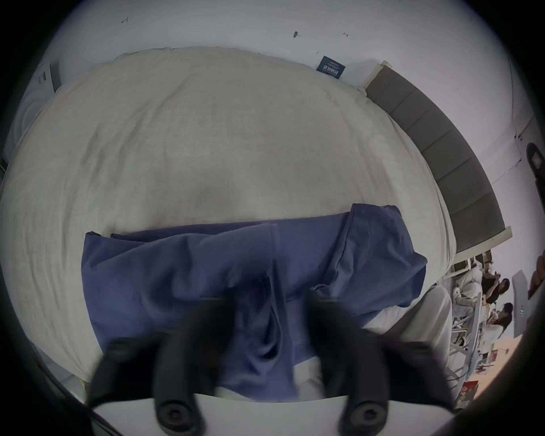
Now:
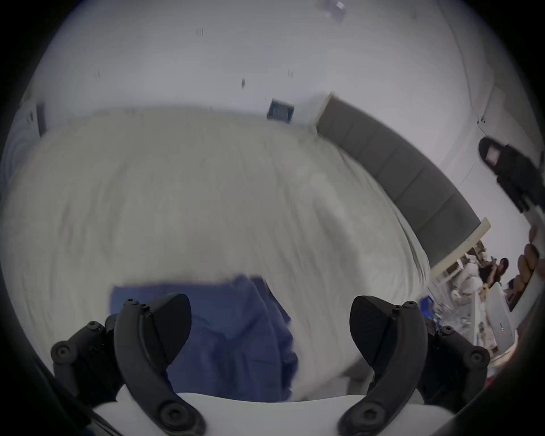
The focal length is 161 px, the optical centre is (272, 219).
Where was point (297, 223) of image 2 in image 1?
[371, 175]
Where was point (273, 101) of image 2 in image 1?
[325, 58]
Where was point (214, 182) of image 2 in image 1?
[293, 116]
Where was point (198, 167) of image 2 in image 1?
[272, 99]
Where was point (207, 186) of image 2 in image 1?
[287, 118]
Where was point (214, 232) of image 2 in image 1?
[306, 164]
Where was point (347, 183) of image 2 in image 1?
[400, 151]
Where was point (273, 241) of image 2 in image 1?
[356, 186]
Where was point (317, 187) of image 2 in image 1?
[380, 147]
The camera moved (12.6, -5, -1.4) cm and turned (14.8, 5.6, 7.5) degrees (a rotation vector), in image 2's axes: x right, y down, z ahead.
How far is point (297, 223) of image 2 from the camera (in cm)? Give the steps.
In image 1: (371, 175)
Lens distortion: too large to triangulate
Estimated depth ≈ 36.7 cm
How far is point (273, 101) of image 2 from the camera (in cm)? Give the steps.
In image 1: (325, 58)
Lens distortion: too large to triangulate
Estimated depth ≈ 89.7 cm
